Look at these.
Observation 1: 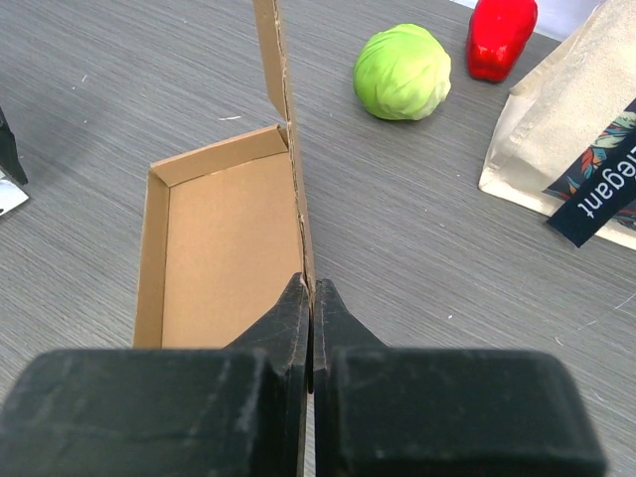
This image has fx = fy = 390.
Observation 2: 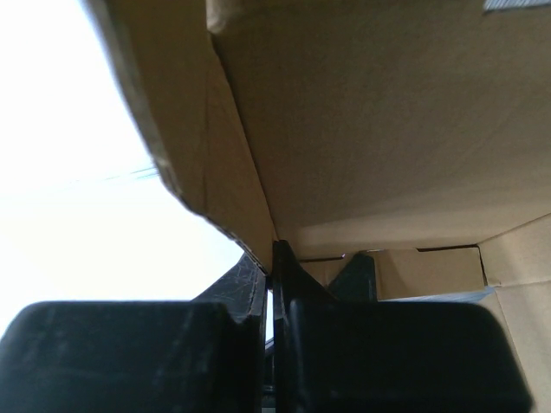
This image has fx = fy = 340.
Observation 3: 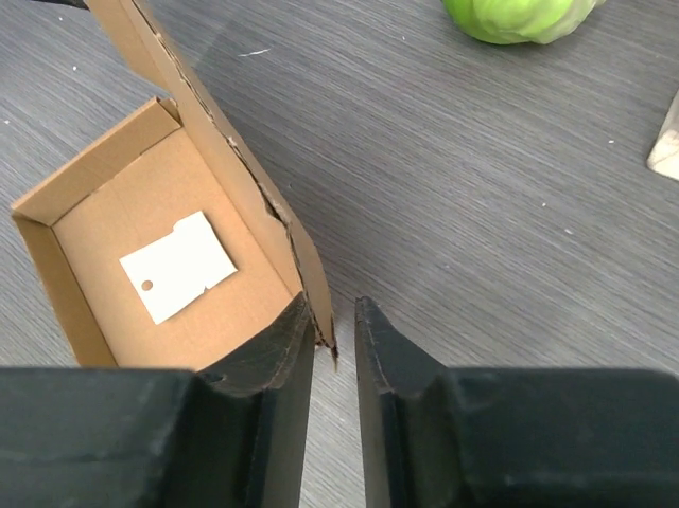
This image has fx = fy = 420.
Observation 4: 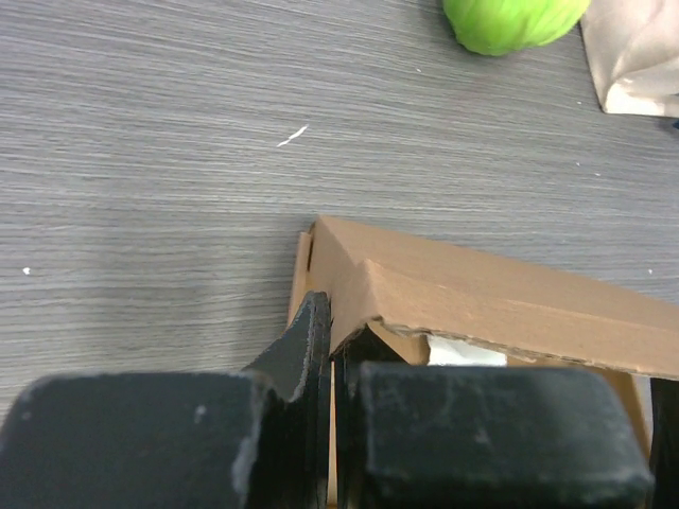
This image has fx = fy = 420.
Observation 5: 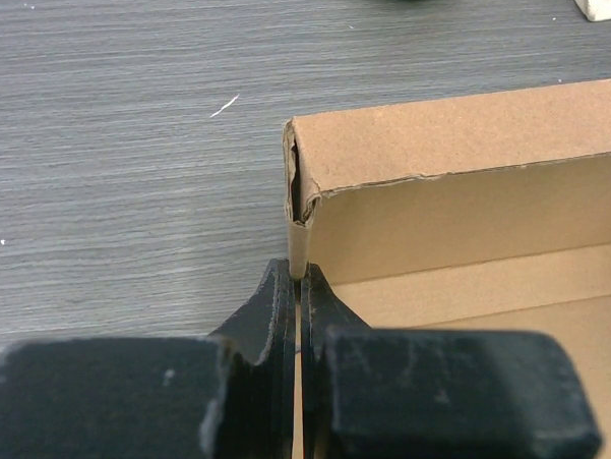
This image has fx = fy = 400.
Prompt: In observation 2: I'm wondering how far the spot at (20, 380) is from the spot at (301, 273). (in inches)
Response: 3.1

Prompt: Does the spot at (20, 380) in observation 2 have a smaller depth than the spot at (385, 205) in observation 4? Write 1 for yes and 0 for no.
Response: 1

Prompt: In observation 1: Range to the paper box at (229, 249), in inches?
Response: 13.2

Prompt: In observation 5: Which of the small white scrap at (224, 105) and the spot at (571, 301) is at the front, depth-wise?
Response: spot at (571, 301)

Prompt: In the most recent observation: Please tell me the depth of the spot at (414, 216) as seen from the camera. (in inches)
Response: 6.3

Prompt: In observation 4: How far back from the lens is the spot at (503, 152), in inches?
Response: 12.3

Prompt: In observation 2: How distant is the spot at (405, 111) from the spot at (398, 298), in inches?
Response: 6.1

